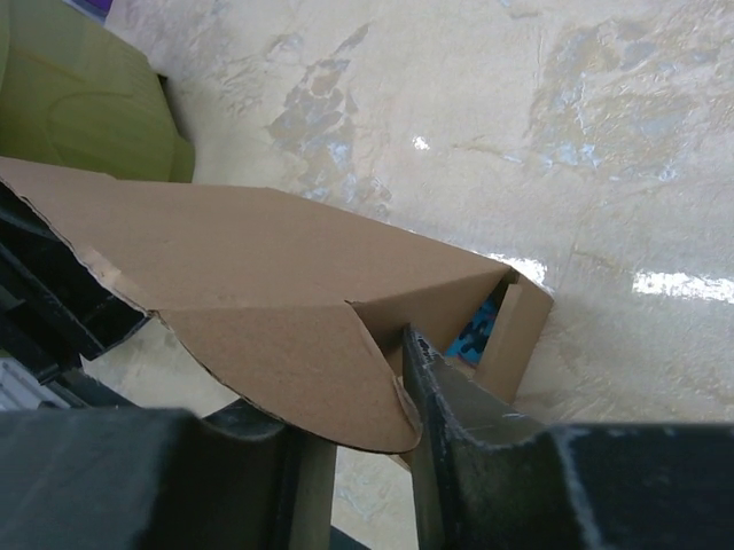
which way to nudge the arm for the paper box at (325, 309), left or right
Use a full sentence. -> With respect to the fingers, the paper box at (325, 309) is located on the left.
